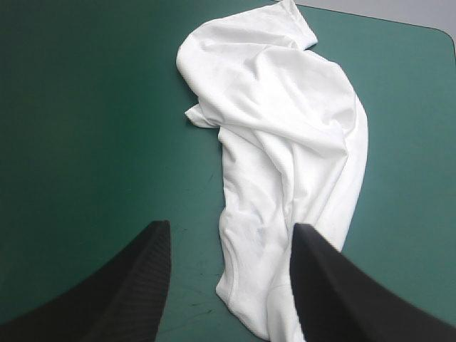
Q1. gap between jaw tips and the T-shirt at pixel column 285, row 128, in meters? Tell me briefly.
A1. My estimate: 0.378 m.

